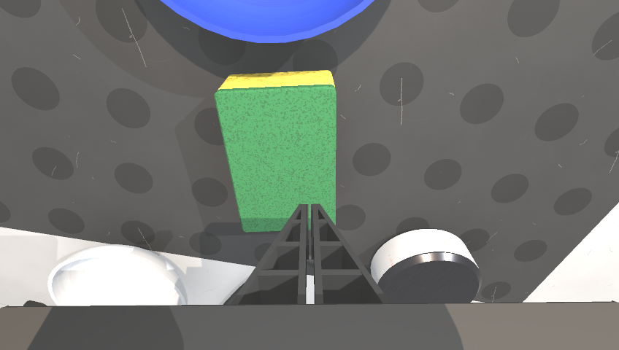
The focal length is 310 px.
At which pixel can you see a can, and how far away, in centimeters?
(425, 268), 23.8 centimeters

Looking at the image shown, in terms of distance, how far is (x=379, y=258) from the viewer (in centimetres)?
26.1

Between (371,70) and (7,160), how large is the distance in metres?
0.263

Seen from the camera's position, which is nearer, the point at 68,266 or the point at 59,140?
the point at 59,140

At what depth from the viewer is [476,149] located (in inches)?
8.76

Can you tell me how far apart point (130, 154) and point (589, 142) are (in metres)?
0.325

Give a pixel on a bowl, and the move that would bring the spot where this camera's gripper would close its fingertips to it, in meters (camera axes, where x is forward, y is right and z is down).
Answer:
[116, 278], offset (0.164, -0.178, 0.081)

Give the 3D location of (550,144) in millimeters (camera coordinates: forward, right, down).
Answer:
(221, 169, -22)

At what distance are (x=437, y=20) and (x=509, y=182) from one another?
0.447 feet

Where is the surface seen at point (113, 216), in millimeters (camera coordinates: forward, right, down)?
(254, -159, 33)

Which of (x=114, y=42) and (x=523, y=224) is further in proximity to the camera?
(x=523, y=224)

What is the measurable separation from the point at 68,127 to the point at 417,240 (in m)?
0.265

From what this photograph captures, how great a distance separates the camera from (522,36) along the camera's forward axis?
18.3 cm

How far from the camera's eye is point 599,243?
0.274 m

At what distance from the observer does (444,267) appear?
0.237 metres

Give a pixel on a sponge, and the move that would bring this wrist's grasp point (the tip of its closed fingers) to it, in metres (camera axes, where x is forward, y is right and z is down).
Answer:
[279,144], offset (0.055, -0.017, -0.032)

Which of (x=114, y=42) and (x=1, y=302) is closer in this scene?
(x=114, y=42)

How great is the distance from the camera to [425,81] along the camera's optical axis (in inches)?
7.74

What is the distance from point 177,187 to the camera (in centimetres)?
23.9

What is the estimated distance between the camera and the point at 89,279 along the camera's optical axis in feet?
0.916
